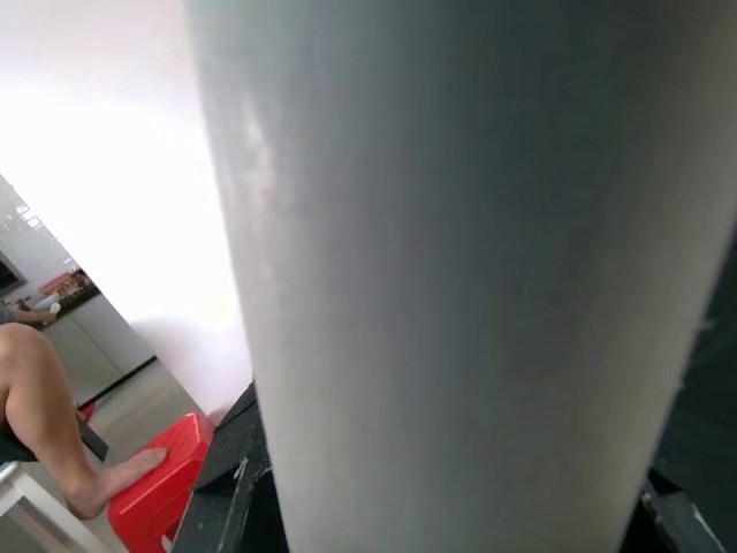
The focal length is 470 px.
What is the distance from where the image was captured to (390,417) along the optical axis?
0.172 feet

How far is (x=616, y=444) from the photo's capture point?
0.183 ft

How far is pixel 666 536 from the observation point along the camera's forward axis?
60 mm

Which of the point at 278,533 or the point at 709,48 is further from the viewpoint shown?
the point at 278,533

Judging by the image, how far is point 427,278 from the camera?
0.150ft

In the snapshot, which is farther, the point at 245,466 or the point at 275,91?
the point at 245,466

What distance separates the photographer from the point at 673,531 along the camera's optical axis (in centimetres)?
6.0

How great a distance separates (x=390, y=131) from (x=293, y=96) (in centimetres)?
1.1

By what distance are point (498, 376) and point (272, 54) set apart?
0.130 feet

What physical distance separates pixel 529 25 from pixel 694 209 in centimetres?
2.5

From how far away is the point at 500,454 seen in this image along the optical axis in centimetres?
5.4

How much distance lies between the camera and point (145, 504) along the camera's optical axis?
1.02 meters

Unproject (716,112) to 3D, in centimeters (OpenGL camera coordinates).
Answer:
(3.3, 1.5, -4.3)

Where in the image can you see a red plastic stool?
[156,484]

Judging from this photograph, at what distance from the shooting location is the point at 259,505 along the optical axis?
64 millimetres

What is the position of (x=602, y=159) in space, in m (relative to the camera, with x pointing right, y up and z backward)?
(0.021, 0.010, -0.042)

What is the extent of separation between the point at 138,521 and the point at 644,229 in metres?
1.24
